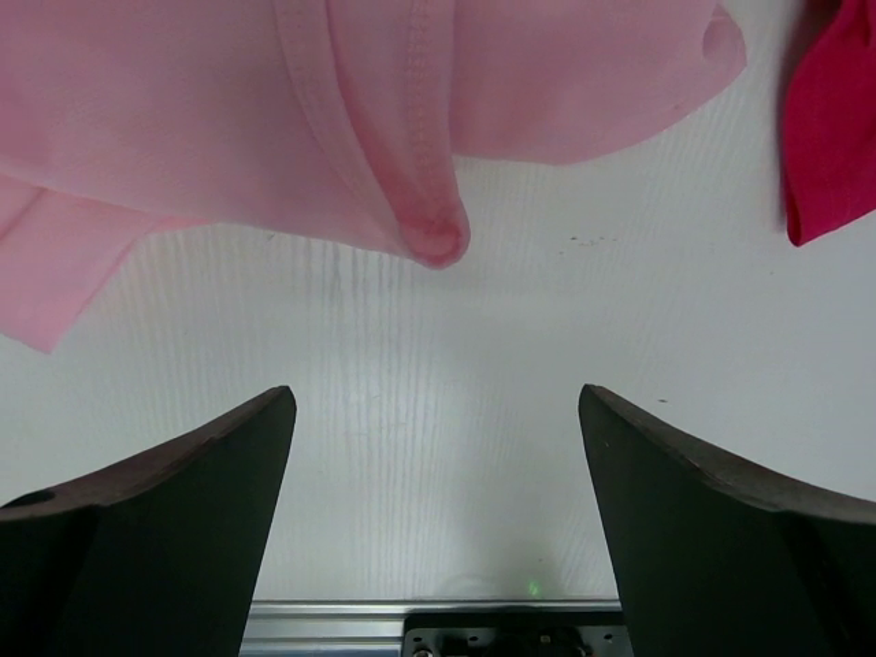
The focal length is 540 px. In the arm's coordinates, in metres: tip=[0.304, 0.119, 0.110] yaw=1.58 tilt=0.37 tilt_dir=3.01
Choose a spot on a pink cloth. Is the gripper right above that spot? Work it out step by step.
Pink cloth: pixel (303, 117)
Spot straight below the gripper: (425, 268)
Error right in the image ≈ -0.040 m
Error up in the image ≈ 0.065 m
Image right, in the arm's axes = (cos(yaw), sin(yaw)) = (cos(1.58), sin(1.58)) = (-0.009, 1.000)
Image up, in the arm's axes = (-sin(yaw), cos(yaw)) = (-1.000, -0.009)
Move = error right * image right + error up * image up = -0.040 * (-0.009, 1.000) + 0.065 * (-1.000, -0.009) = (-0.065, -0.041) m
Goal = tip + move = (0.304, 0.119) + (-0.065, -0.041) = (0.239, 0.078) m
Length of the move = sqrt((-0.065)^2 + (-0.041)^2) = 0.077 m
Lined up (within 0.02 m)? 0.077 >= 0.02, so no
